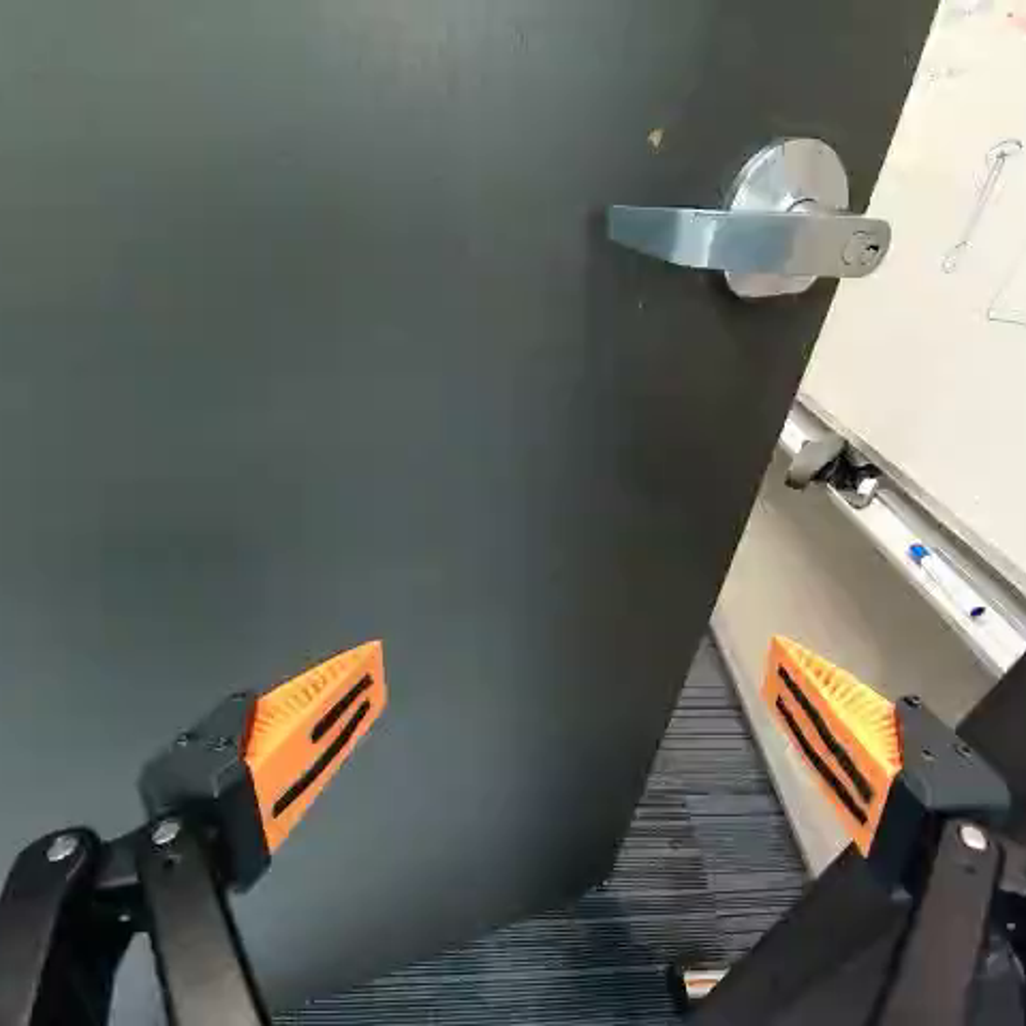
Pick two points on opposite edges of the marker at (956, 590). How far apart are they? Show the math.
Physical span ≈ 11.7 cm
Endpoints: (913, 544), (982, 617)
Span in the image = sqrt((982 - 913)^2 + (617 - 544)^2) = 100 px
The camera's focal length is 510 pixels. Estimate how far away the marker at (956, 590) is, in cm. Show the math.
Depth = focal length * physical span / span in the image = 510 * 11.7 / 100 = 59.7 cm
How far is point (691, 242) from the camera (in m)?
0.24
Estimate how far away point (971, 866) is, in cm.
9.8
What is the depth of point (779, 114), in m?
0.28
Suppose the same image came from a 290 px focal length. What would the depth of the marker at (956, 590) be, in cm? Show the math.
Depth = focal length * physical span / span in the image = 290 * 11.7 / 100 = 33.9 cm
